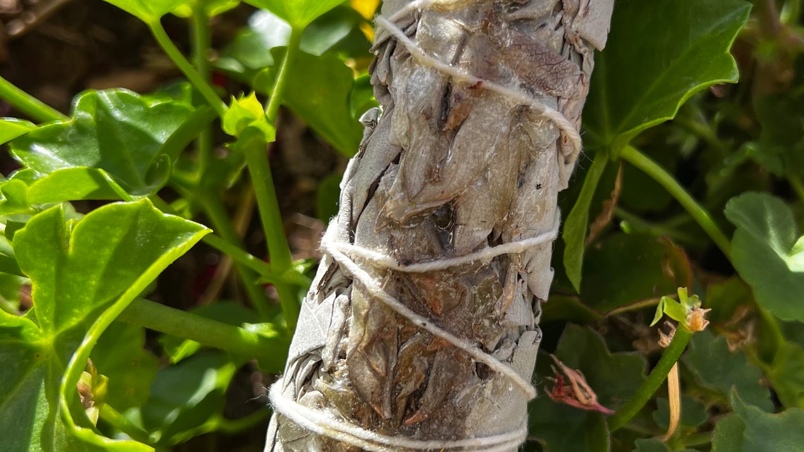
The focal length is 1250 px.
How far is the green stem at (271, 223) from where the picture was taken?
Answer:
7.5 in
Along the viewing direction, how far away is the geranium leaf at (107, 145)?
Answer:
7.4 in
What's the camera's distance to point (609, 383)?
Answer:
7.7 in
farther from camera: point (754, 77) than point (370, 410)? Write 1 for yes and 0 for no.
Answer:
1
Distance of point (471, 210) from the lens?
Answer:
6.5 in
